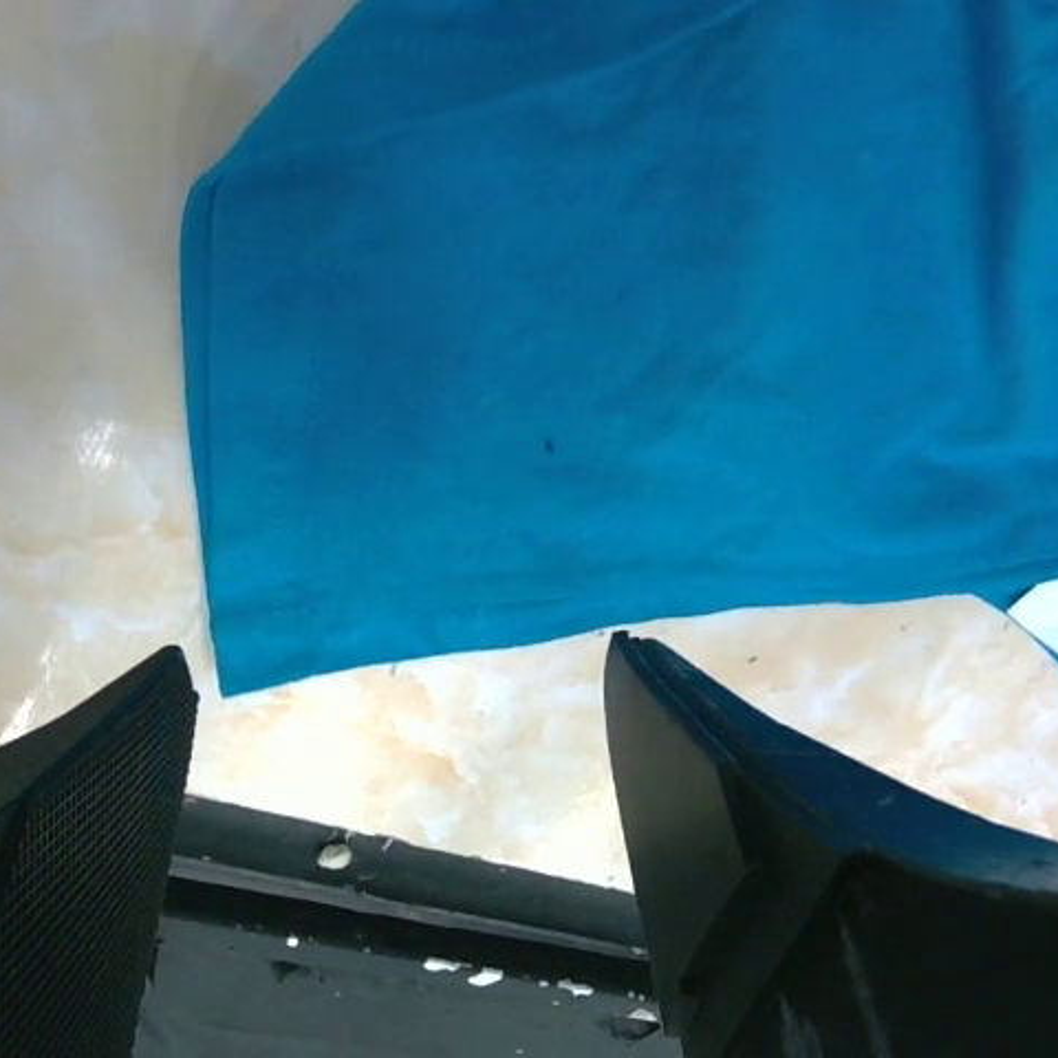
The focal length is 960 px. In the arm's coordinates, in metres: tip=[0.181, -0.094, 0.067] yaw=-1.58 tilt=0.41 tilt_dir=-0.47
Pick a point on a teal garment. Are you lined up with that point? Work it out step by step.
Teal garment: at (732, 303)
Going straight down, the gripper lands at: (356, 493)
Gap right in the picture ≈ 0.074 m
Gap up in the picture ≈ 0.039 m
Picture right, in the arm's axes = (cos(yaw), sin(yaw)) = (cos(-1.58), sin(-1.58)) = (-0.009, -1.000)
Picture up, in the arm's axes = (-sin(yaw), cos(yaw)) = (1.000, -0.009)
Move = gap right × picture right + gap up × picture up = 0.074 × (-0.009, -1.000) + 0.039 × (1.000, -0.009) = (0.038, -0.074) m
Goal = tip + move = (0.181, -0.094) + (0.038, -0.074) = (0.219, -0.168) m
Distance to move = √(0.038² + (-0.074)²) = 0.083 m
Lined up (within 0.02 m)? 0.083 ≥ 0.02, so no
